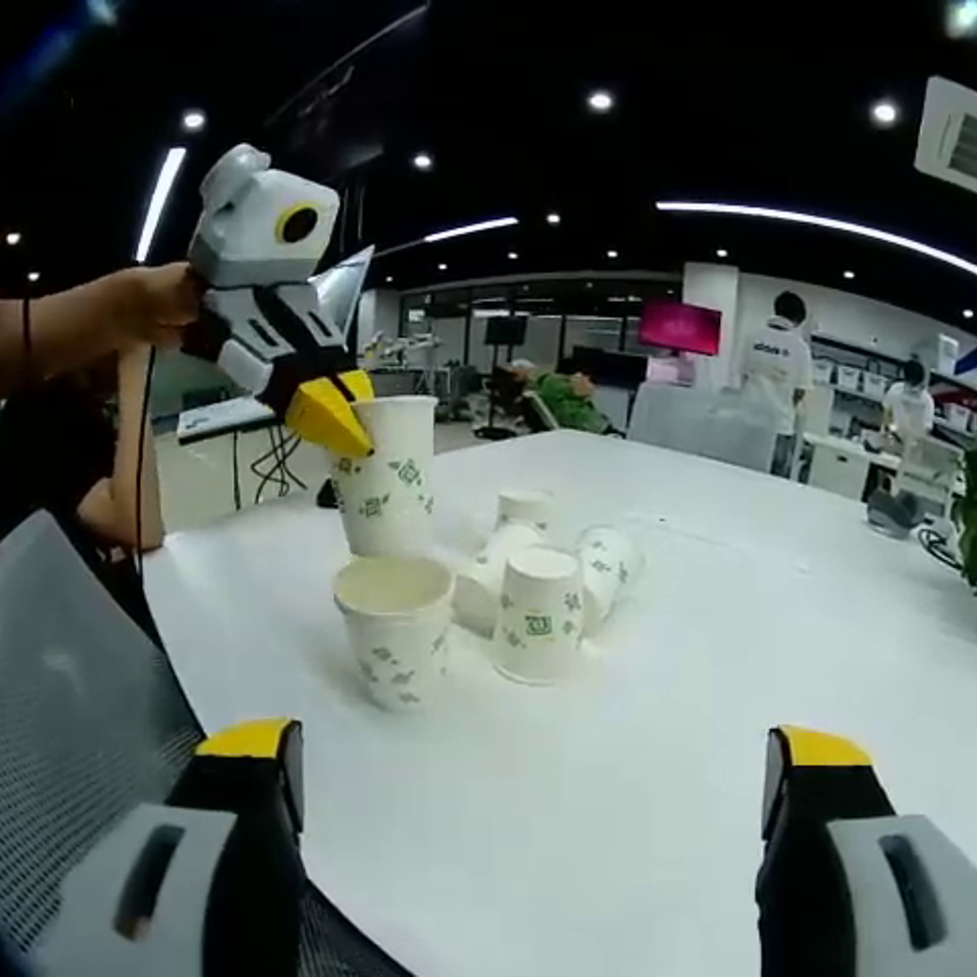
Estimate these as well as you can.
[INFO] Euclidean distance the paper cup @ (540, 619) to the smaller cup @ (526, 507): 152 millimetres
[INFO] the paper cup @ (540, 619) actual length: 98 millimetres
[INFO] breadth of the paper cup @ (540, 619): 58 millimetres
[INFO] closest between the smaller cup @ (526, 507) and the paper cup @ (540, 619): the paper cup
